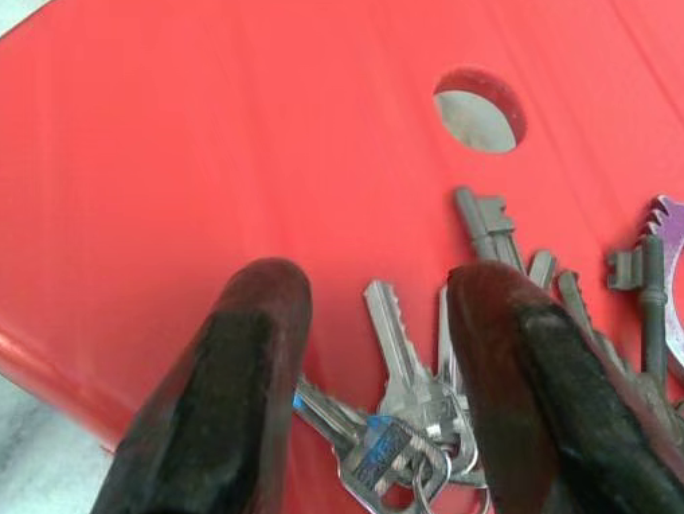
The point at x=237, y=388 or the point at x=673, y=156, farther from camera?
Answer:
Measured from the camera, the farther of the point at x=237, y=388 and the point at x=673, y=156 is the point at x=673, y=156.
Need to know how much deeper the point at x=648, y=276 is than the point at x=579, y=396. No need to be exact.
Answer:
Seen from the camera, the point at x=648, y=276 lies further off than the point at x=579, y=396 by about 85 millimetres.
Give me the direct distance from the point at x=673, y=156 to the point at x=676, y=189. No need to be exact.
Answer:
The distance from the point at x=673, y=156 to the point at x=676, y=189 is 14 millimetres.
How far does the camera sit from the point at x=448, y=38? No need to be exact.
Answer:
The camera sees the point at x=448, y=38 at a depth of 179 millimetres.
